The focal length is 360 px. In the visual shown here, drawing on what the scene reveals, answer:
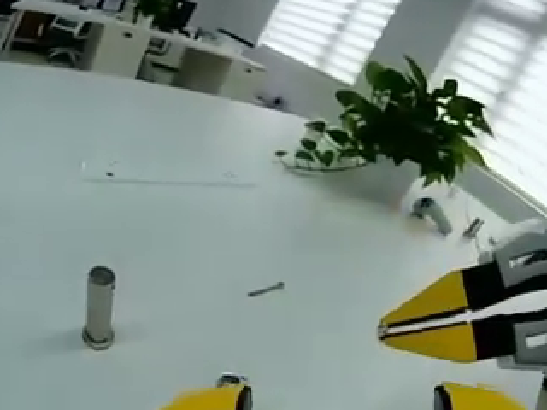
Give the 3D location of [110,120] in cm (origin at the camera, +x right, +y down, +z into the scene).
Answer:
(-31.8, -16.3, 63.6)

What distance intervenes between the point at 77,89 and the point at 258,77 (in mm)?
2752

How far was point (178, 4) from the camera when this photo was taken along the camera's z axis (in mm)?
3170

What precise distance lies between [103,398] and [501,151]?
2.60 meters

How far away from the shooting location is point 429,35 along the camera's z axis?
254.1 cm

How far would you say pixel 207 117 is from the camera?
2.978 feet

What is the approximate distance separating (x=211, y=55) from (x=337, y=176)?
2980 mm

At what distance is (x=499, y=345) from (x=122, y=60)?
2998 mm

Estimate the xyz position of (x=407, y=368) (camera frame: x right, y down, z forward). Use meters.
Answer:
(0.144, 0.181, 0.352)

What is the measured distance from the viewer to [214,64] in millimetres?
3314

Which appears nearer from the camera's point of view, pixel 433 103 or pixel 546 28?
pixel 433 103

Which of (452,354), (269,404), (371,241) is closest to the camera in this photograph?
(452,354)

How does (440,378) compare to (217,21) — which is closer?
(440,378)

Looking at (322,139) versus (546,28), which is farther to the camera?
(546,28)

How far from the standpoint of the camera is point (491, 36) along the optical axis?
217.5cm

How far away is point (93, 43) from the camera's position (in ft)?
8.51

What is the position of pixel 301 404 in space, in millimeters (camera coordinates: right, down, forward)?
(18, 164, 267)

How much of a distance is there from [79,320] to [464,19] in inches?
120.73

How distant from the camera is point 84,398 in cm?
19.7

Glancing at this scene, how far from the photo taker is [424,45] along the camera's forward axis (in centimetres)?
257.6

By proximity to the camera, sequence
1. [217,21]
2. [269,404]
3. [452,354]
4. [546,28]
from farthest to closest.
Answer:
1. [217,21]
2. [546,28]
3. [269,404]
4. [452,354]

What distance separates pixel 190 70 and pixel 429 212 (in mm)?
3403

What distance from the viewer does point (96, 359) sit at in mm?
230
